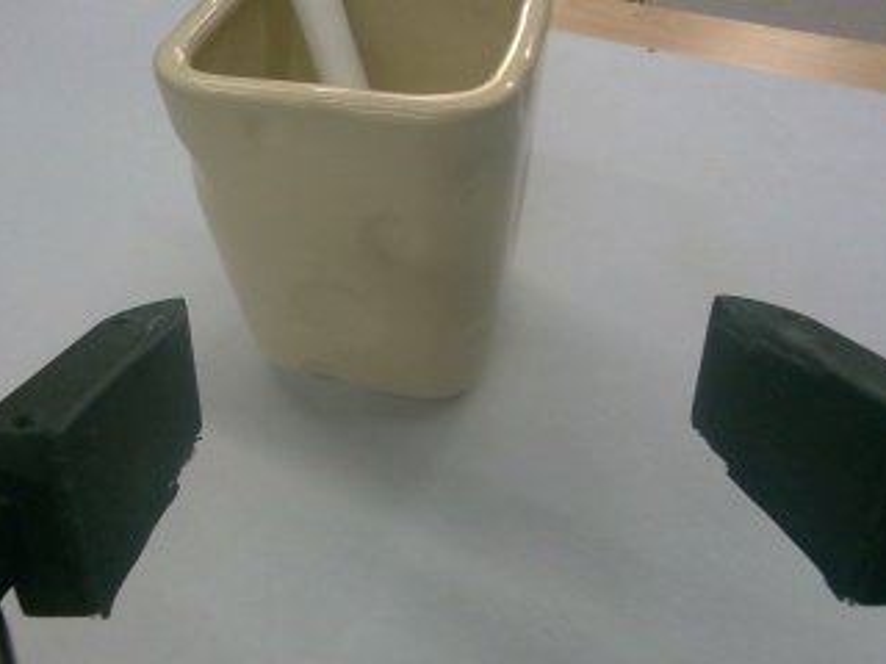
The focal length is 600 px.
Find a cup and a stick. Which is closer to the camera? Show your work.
Cup: pixel (372, 208), depth: about 13.2 cm
Stick: pixel (330, 40), depth: about 16.2 cm
Compare the depths: 13.2 < 16.2
Answer: cup
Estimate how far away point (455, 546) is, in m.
0.17
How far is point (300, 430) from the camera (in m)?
0.20
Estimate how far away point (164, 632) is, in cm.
16.0
